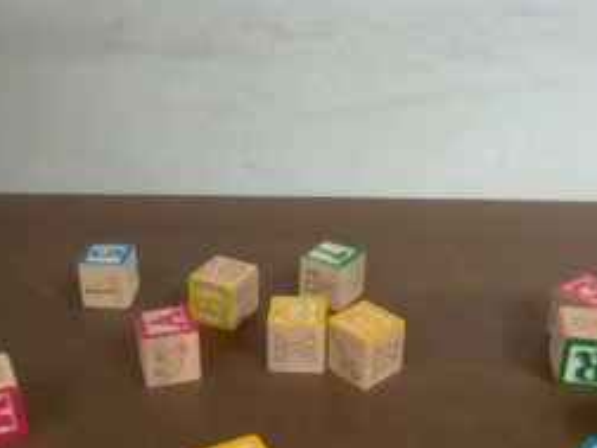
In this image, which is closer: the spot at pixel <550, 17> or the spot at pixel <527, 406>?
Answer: The spot at pixel <527, 406>.
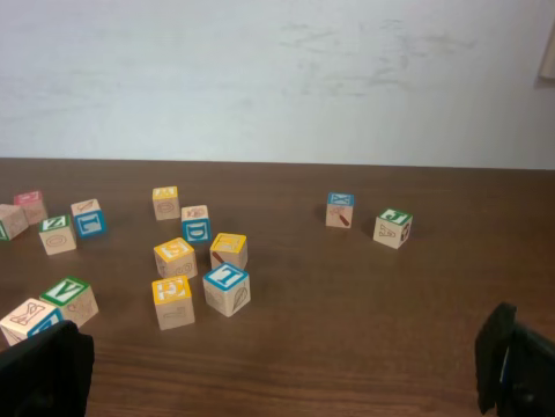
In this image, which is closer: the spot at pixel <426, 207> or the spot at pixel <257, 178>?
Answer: The spot at pixel <426, 207>.
